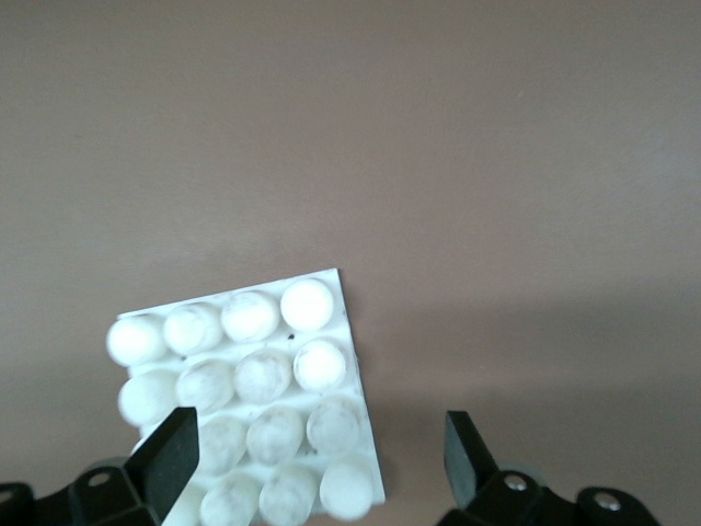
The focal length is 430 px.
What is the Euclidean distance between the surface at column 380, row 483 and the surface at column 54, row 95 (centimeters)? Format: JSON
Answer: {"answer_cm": 29.5}
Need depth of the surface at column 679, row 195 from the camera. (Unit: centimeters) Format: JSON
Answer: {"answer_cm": 21.7}
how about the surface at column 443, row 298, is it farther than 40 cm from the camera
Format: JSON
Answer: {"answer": false}
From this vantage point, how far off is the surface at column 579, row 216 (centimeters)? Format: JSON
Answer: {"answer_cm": 22.2}
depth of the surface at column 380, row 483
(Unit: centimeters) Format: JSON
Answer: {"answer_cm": 22.6}
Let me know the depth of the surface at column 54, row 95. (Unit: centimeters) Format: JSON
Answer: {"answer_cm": 25.4}
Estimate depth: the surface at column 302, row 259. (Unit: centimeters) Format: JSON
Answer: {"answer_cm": 23.7}
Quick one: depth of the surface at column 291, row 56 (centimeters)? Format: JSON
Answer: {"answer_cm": 23.9}
